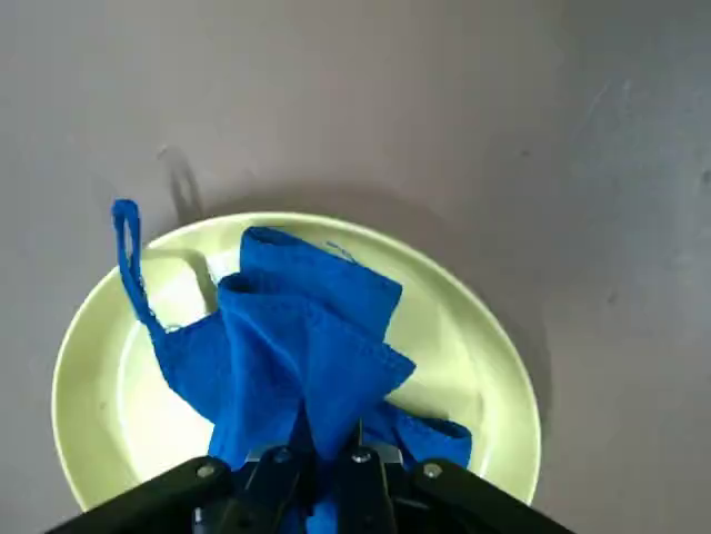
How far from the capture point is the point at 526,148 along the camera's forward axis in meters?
0.15

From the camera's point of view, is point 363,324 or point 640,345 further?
point 640,345

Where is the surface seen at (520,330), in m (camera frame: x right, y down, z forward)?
(0.063, 0.024, 0.165)

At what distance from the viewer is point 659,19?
135 mm

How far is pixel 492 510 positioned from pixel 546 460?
4.33 inches

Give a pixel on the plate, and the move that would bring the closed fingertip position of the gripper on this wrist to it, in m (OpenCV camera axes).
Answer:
(444, 355), offset (0.043, -0.021, 0.012)

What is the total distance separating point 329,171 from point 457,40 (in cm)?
6.0

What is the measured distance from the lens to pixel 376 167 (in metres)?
0.15

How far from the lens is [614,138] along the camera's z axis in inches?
5.71

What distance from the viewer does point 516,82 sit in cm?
14.3

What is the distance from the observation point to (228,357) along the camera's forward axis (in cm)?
15.8

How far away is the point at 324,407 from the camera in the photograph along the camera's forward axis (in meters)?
0.13

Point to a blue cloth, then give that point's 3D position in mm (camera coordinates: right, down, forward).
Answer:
(296, 355), at (-19, 27, 133)

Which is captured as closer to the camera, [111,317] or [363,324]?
[363,324]

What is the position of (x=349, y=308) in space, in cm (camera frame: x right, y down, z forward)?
(-0.2, 1.3, 13.9)

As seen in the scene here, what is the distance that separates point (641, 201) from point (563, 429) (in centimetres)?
9.4

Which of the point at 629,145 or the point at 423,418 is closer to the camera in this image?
the point at 629,145

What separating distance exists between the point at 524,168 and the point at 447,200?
0.094 feet

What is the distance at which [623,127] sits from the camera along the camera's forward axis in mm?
144
